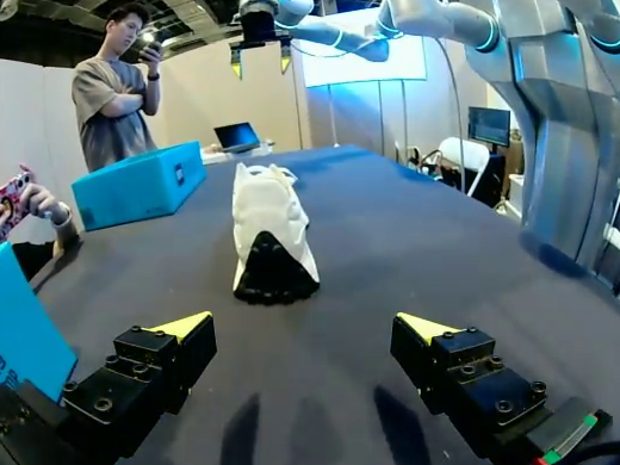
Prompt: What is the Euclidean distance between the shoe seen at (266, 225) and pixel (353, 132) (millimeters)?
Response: approximately 2306 millimeters

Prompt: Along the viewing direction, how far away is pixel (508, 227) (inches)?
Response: approximately 13 inches

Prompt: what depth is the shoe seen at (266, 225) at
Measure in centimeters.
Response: approximately 22 centimeters

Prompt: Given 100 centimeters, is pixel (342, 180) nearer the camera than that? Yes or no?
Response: yes

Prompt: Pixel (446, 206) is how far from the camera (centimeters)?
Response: approximately 42 centimeters

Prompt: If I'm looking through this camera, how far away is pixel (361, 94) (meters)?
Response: approximately 2.09 meters

